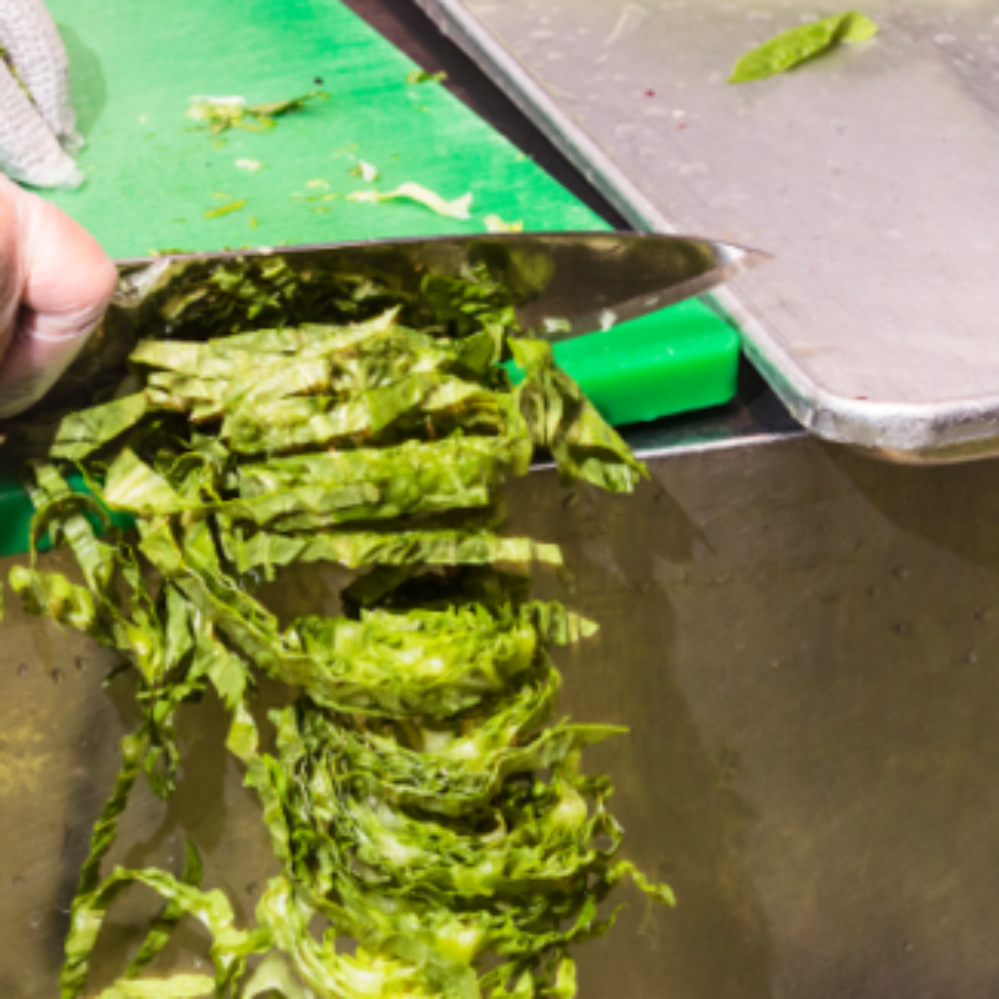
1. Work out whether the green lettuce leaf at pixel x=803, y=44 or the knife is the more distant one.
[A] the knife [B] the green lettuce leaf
B
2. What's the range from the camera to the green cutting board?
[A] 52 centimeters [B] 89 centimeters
B
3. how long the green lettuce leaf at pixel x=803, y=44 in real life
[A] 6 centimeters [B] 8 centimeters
A
